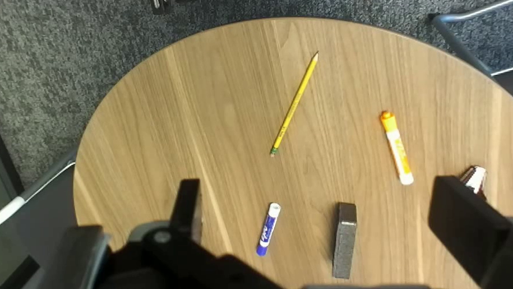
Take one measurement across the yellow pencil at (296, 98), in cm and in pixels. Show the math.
Actual size ≈ 18.8 cm
Opposite edges: (271, 156), (318, 51)
Size in the image = sqrt((318 - 271)^2 + (156 - 51)^2) = 115 px
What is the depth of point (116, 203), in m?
0.843
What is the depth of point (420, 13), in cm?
120.4
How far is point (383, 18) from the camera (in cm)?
123.0
